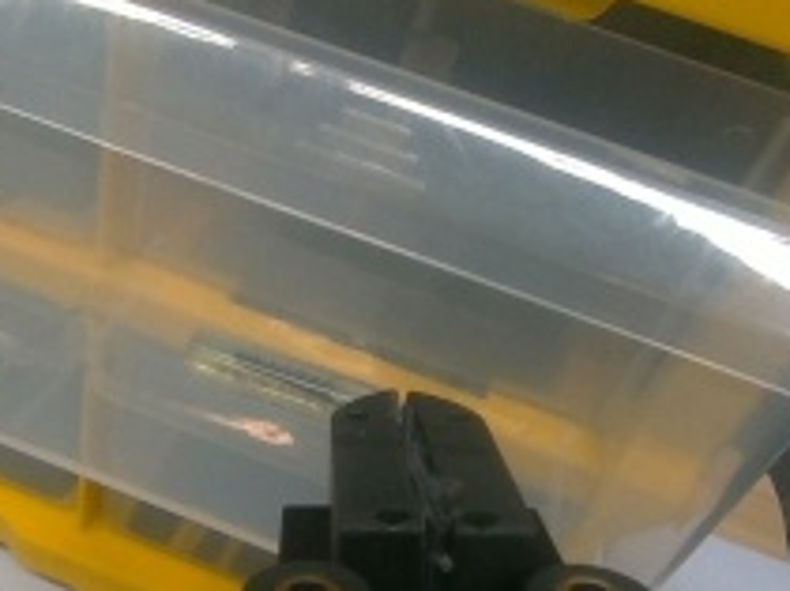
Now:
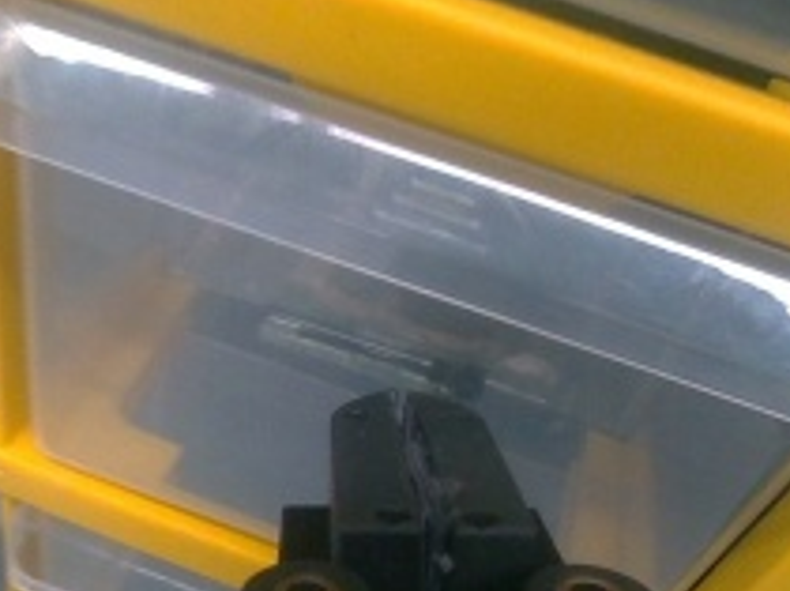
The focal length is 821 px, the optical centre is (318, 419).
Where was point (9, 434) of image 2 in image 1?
[105, 255]
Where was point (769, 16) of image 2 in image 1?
out of view
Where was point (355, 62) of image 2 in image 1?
out of view
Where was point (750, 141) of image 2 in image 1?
out of view
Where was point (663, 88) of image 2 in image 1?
out of view
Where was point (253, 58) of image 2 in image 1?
out of view
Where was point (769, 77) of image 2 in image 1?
out of view
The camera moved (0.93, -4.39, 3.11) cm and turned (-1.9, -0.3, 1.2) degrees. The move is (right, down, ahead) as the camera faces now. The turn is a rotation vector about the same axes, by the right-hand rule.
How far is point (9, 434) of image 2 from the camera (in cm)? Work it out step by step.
Match in image 1: (105, 255)
Lens distortion: small
Corrected for the turn = (105, 255) rotated by (1.9, 0.3, -1.2) degrees = (104, 231)
Disparity in y = 231 - 434 = -203 px
Pixels from centre = 231 - 419 = -188 px
Depth = (focal length × move down - pixels from centre × move ahead) / disparity = (821 × (-4.39) - (-188) × 3.11) / (-203) = (-3604.19 - (-584.68)) / (-203) = -3019.51 / (-203) = 14.9 cm
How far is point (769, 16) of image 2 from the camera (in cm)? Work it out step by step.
Match in image 1: out of view, so can't triangulate
Depth by eye ≈ 8.0 cm
